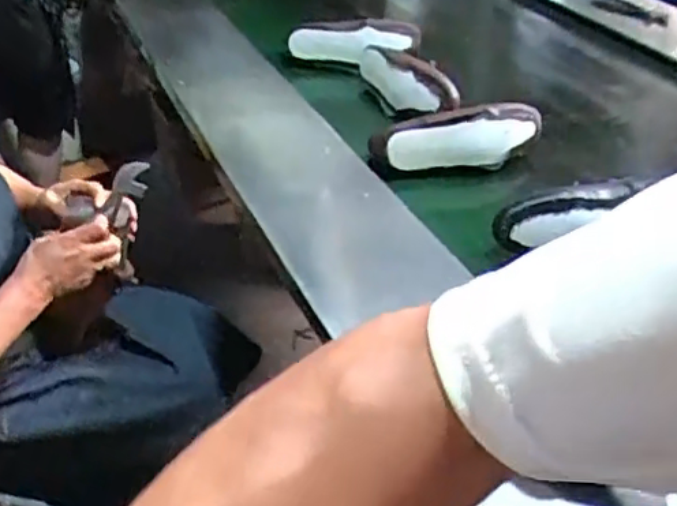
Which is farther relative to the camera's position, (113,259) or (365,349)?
(113,259)

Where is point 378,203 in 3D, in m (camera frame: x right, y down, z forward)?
(0.062, -0.078, 1.224)

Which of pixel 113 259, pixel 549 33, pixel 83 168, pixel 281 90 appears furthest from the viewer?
pixel 83 168

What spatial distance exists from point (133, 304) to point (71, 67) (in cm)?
131.2

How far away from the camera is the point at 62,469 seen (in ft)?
3.495

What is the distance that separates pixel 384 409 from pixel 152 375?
926 mm

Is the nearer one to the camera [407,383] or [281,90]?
[407,383]

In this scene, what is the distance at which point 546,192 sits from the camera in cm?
113.3

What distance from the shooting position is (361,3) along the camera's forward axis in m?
2.307

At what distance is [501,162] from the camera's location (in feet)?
4.506

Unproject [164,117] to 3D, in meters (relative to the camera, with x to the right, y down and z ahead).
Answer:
(-0.482, -0.374, 2.106)

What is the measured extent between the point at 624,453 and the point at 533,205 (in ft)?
2.856

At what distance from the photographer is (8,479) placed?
1054 millimetres

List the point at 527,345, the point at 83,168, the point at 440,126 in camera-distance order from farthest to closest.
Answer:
the point at 83,168
the point at 440,126
the point at 527,345

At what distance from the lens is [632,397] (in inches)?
9.92

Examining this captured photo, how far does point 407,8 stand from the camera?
2187 millimetres

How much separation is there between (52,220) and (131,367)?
25.1 cm

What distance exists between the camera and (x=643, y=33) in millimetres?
1936

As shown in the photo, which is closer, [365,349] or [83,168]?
[365,349]

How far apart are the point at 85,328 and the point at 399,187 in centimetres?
54.5

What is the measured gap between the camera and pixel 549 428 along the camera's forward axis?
0.263m

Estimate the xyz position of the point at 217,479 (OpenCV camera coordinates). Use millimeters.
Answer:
(-39, 73, 249)

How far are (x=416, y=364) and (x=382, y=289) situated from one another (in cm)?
80.2
